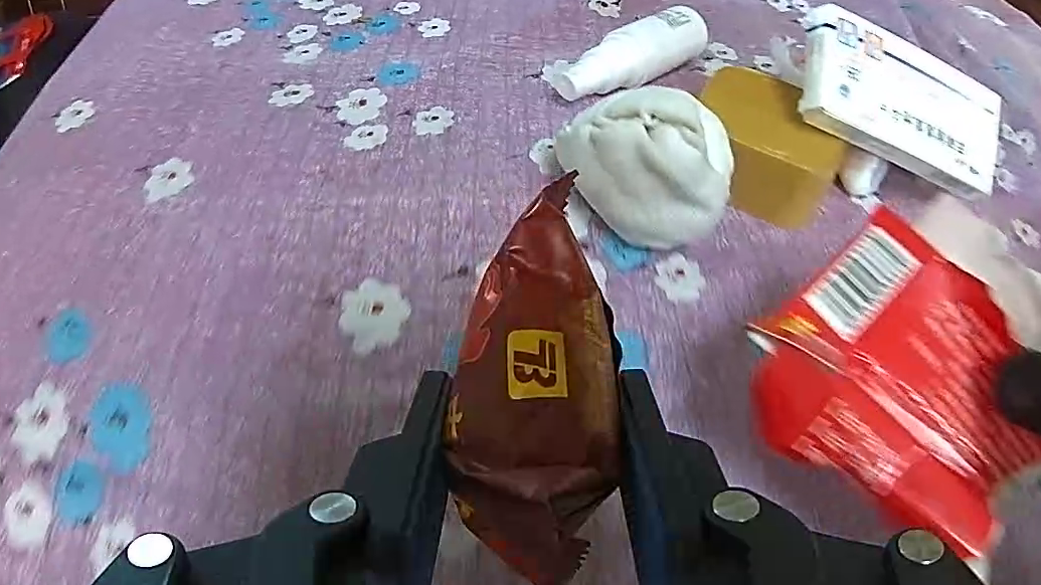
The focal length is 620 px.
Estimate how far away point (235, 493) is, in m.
0.143
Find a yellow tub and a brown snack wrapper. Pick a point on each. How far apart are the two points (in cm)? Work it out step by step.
Yellow tub: pixel (770, 154), depth ~ 22.1 cm
Brown snack wrapper: pixel (534, 365), depth ~ 10.1 cm
Difference across the image ~ 10.3 cm
Depth difference = 22.1 - 10.1 = 12.0 cm
Straight-line distance = sqrt(difference across the image**2 + depth difference**2) = sqrt(10.3**2 + 12.0**2) = 15.8 cm
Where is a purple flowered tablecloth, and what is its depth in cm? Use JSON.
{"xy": [257, 204], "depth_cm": 21.8}
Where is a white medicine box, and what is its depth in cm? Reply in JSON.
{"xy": [901, 104], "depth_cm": 22.6}
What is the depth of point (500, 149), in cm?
25.5
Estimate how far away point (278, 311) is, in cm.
18.6
